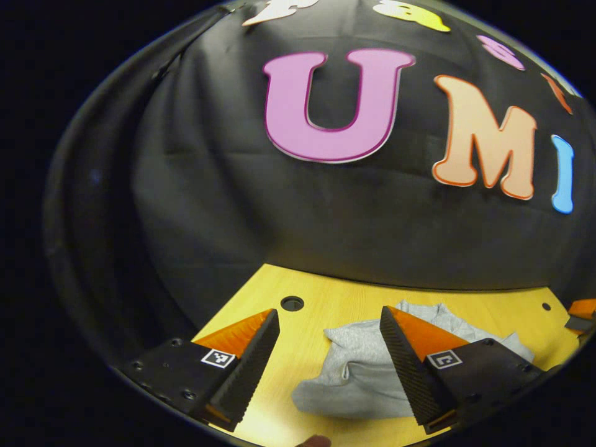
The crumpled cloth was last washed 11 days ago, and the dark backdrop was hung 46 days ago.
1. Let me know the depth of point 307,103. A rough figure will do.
approx. 326 millimetres
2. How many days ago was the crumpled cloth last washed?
11 days ago
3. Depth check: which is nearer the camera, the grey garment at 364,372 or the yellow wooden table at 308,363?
the grey garment
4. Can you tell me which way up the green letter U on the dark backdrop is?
The letter U is upright, but it's pink-purple rather than green.
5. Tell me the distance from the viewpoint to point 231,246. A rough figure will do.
approx. 520 millimetres
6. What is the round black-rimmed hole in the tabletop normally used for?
Passing cables through
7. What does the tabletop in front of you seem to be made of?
Light-coloured wood
